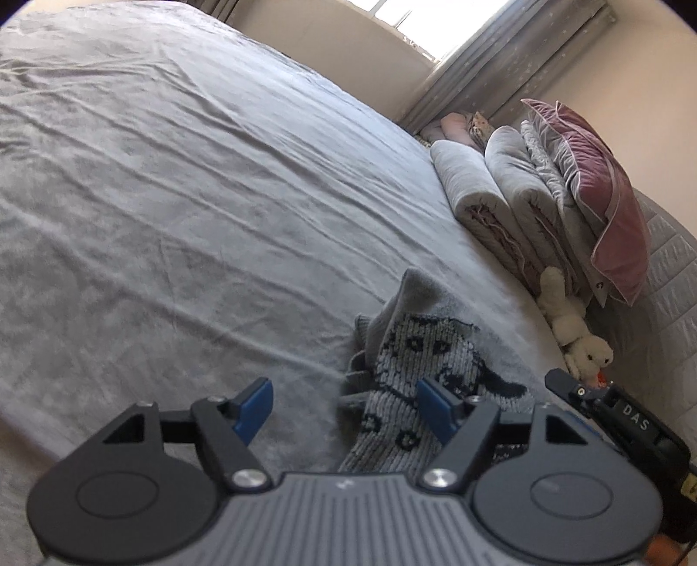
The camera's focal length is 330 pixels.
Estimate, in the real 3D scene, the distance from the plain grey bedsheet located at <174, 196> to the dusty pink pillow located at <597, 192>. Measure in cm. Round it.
75
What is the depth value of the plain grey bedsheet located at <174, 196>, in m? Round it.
0.23
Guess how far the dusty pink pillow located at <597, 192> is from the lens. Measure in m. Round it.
0.51
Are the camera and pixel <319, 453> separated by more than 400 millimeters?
No
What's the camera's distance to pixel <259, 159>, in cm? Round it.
34
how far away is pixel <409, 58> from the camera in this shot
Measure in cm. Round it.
175
